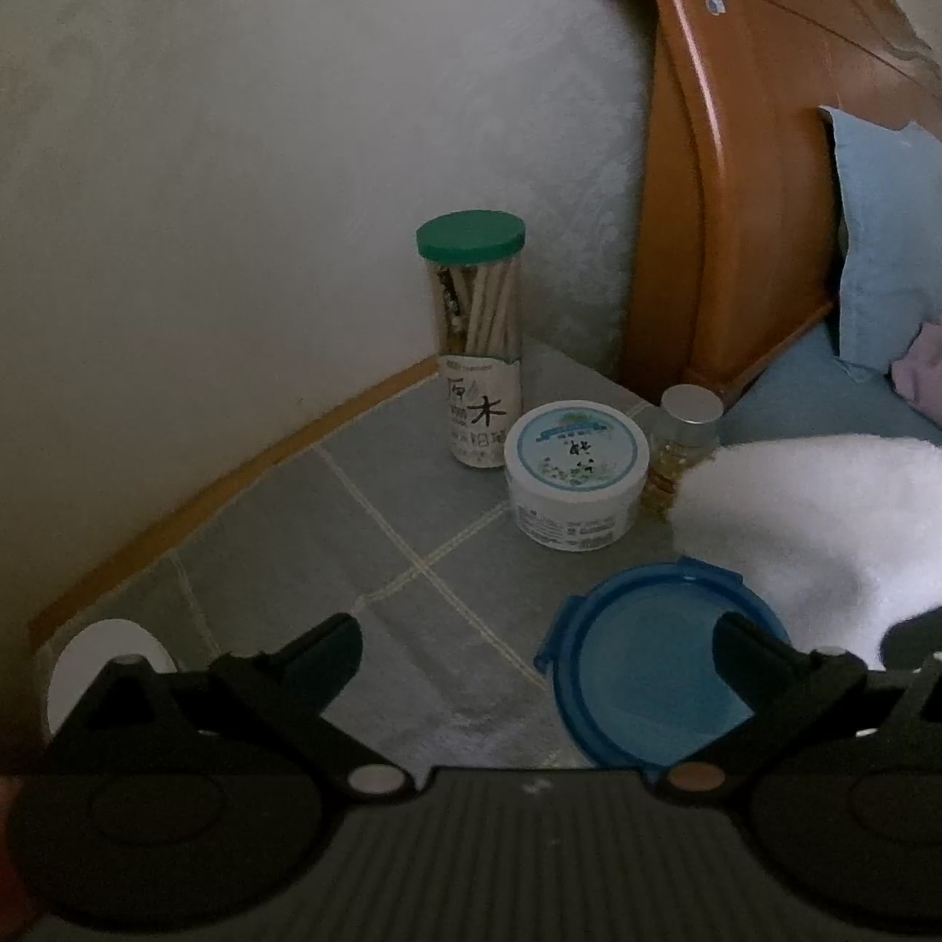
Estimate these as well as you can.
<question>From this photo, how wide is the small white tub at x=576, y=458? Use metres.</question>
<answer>0.085</answer>
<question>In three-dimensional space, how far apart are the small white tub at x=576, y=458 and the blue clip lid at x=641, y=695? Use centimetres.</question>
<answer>21.9</answer>
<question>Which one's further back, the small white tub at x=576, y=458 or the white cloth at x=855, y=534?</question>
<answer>small white tub</answer>
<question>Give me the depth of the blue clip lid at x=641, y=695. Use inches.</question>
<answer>5.3</answer>
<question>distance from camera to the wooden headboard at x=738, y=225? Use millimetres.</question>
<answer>423</answer>
